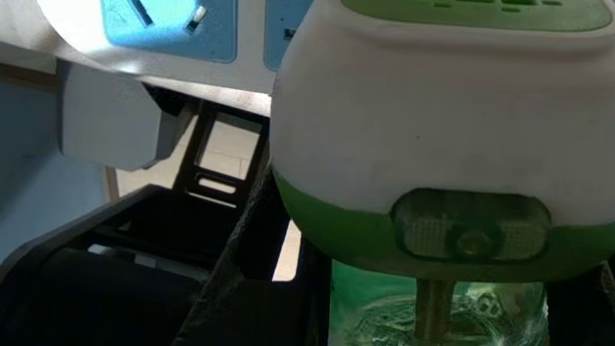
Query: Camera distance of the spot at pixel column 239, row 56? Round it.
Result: Approx. 7 inches
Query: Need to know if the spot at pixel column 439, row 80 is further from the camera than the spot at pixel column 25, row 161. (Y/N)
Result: N
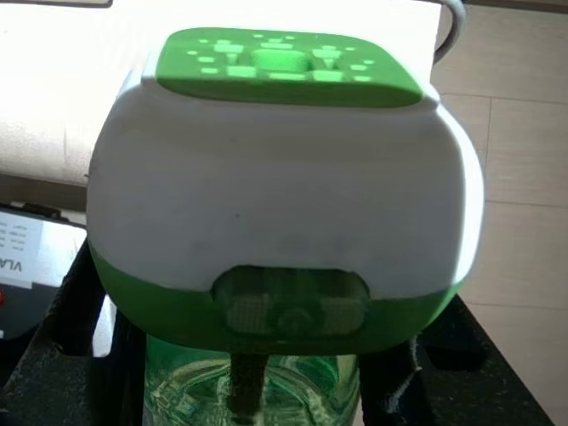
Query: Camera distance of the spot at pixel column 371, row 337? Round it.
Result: Approx. 3 inches
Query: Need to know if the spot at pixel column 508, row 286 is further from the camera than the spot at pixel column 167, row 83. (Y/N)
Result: Y
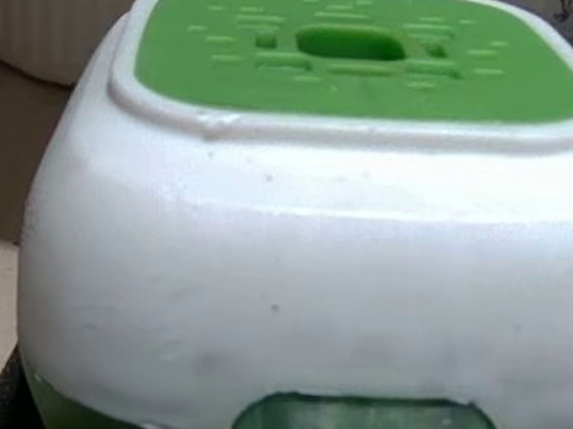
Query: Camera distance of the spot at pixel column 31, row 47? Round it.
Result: Approx. 10 inches
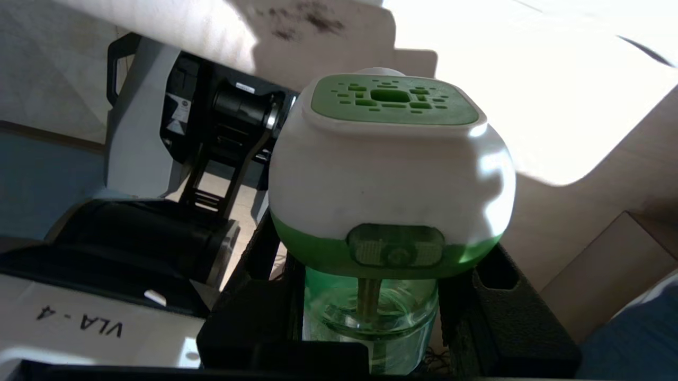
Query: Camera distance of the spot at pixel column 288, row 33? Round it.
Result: Approx. 9 inches
